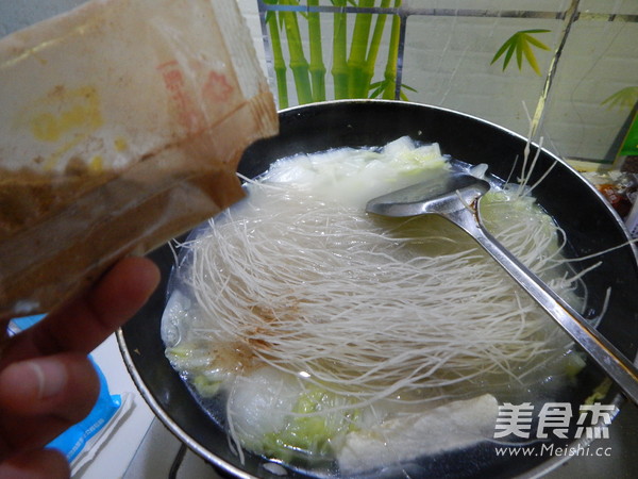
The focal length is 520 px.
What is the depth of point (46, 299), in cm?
19.3
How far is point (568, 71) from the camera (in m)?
0.373
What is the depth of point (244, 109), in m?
0.216
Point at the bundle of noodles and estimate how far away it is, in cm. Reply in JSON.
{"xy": [358, 301], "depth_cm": 27.8}
